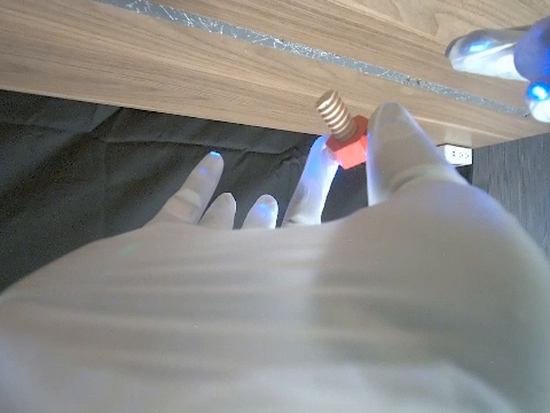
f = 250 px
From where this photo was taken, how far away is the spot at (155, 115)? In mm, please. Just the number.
485
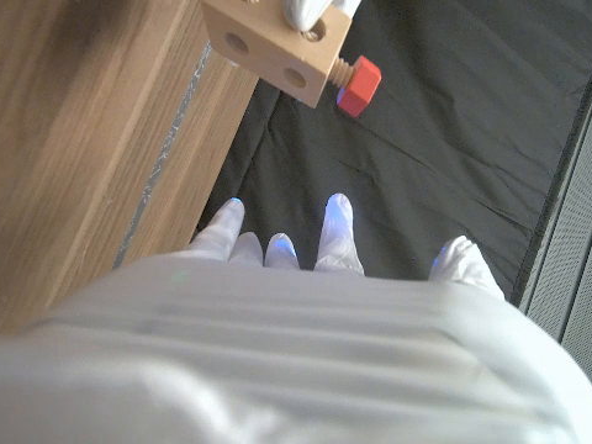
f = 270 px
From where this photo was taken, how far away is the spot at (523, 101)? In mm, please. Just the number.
697
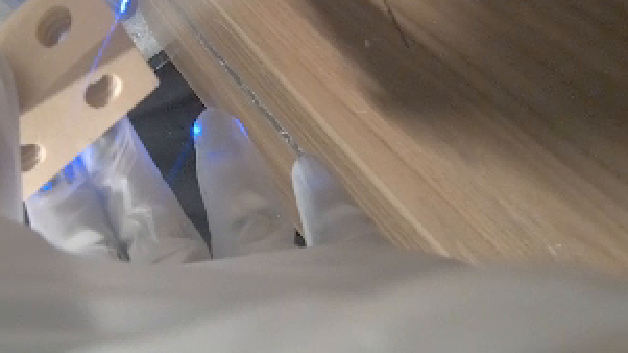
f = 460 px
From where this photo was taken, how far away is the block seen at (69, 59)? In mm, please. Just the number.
117
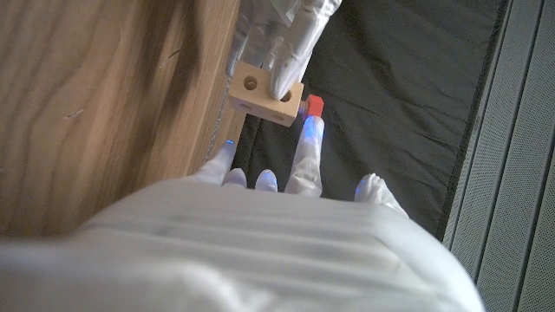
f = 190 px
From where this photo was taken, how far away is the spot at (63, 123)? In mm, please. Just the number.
119
